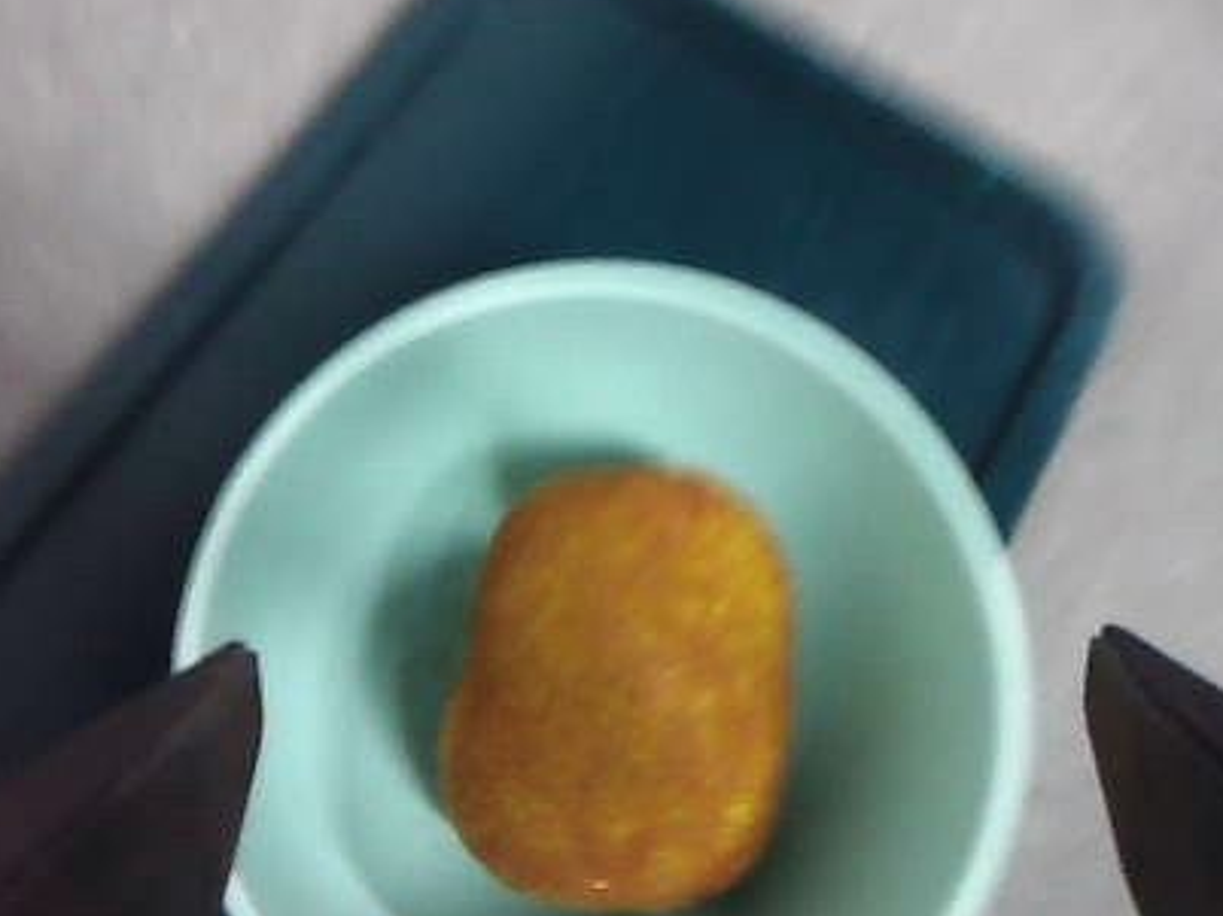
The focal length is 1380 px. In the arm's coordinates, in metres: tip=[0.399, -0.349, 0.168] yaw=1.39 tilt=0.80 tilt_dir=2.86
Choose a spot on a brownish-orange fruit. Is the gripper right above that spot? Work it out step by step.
Brownish-orange fruit: pixel (613, 683)
Going straight down, the gripper lands at: (629, 800)
Gap right in the picture ≈ -0.002 m
Gap up in the picture ≈ 0.017 m
Picture right, in the arm's axes = (cos(yaw), sin(yaw)) = (cos(1.39), sin(1.39)) = (0.180, 0.984)
Picture up, in the arm's axes = (-sin(yaw), cos(yaw)) = (-0.984, 0.180)
Move = gap right × picture right + gap up × picture up = -0.002 × (0.180, 0.984) + 0.017 × (-0.984, 0.180) = (-0.017, 0.001) m
New position = tip + move = (0.399, -0.349) + (-0.017, 0.001) = (0.382, -0.348) m
Distance to move = √((-0.017)² + 0.001²) = 0.017 m
Lined up (within 0.02 m)? 0.017 < 0.02, so yes
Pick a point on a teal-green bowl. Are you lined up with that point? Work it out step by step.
Teal-green bowl: pixel (898, 527)
Going straight down, the gripper lands at: (629, 800)
Gap right in the picture ≈ 0.045 m
Gap up in the picture ≈ 0.044 m
Picture right, in the arm's axes = (cos(yaw), sin(yaw)) = (cos(1.39), sin(1.39)) = (0.180, 0.984)
Picture up, in the arm's axes = (-sin(yaw), cos(yaw)) = (-0.984, 0.180)
Move = gap right × picture right + gap up × picture up = 0.045 × (0.180, 0.984) + 0.044 × (-0.984, 0.180) = (-0.035, 0.052) m
New position = tip + move = (0.399, -0.349) + (-0.035, 0.052) = (0.364, -0.297) m
Distance to move = √((-0.035)² + 0.052²) = 0.063 m
Lined up (within 0.02 m)? 0.063 ≥ 0.02, so no
